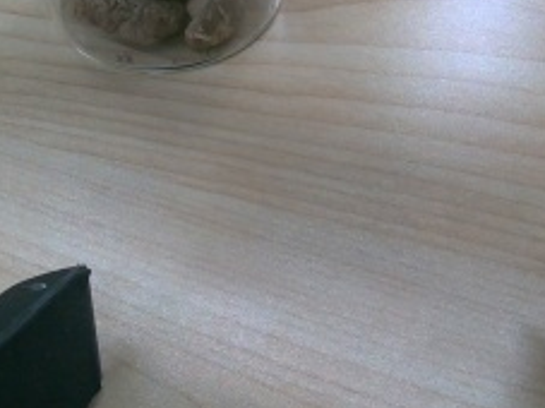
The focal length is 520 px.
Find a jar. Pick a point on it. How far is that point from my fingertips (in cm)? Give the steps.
Where the fingertips would meet: pixel (338, 281), depth ~ 11.2 cm
Jar: pixel (154, 18), depth ~ 12.3 cm
Forward = object depth - fingertip depth = 12.3 - 11.2 = 1.1 cm
Right of the fingertips ~ -4.2 cm
Down from the fingertips ~ -6.2 cm
Total distance = sqrt(forward**2 + right**2 + down**2) = sqrt(1.1**2 + (-4.2)**2 + (-6.2)**2) = 7.6 cm
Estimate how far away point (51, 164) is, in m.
0.12
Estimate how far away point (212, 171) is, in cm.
11.9
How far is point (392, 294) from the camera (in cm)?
10.6
